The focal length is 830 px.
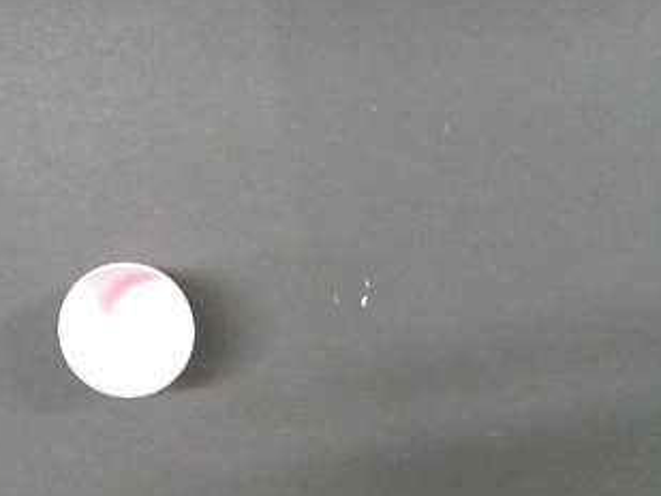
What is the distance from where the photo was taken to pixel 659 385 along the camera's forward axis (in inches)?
22.70

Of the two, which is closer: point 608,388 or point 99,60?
point 99,60

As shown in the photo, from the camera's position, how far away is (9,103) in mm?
514

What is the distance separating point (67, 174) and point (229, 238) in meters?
0.111

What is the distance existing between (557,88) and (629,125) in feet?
0.174

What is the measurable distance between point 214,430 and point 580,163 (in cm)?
29.5

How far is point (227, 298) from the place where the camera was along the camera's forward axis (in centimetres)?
53.9

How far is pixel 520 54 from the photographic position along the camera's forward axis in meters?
0.548

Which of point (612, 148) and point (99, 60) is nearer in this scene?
point (99, 60)

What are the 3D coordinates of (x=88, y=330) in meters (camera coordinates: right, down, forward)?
(-0.136, 0.046, 0.454)

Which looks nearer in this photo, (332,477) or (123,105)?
(123,105)

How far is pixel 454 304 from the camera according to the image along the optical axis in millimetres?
556

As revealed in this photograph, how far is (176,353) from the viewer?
1.504ft

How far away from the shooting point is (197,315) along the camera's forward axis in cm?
53.8

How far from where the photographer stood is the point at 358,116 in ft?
1.771

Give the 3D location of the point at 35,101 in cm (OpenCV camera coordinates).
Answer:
(-18.5, -9.2, 51.6)

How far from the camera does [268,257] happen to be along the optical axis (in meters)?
0.540

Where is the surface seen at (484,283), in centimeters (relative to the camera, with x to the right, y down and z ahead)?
(10.0, 2.4, 55.8)

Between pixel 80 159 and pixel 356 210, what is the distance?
0.179 m

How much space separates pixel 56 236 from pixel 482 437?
314 millimetres

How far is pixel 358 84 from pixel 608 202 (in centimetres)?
18.0
